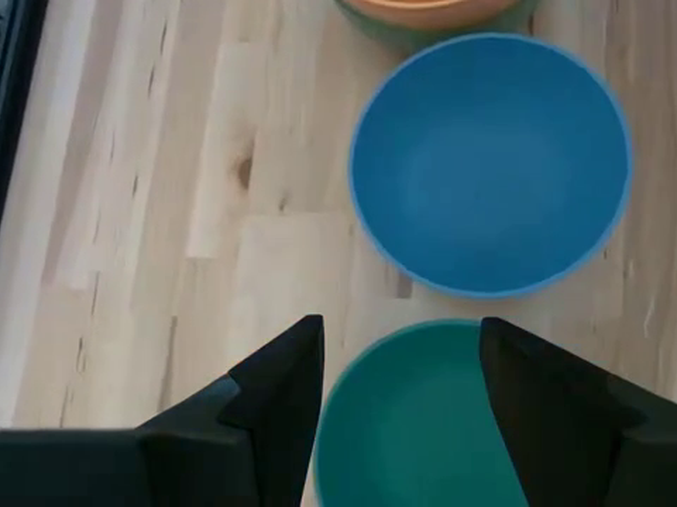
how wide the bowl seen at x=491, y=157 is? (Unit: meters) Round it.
about 0.15 m
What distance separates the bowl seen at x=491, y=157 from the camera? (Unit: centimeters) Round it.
about 31 cm
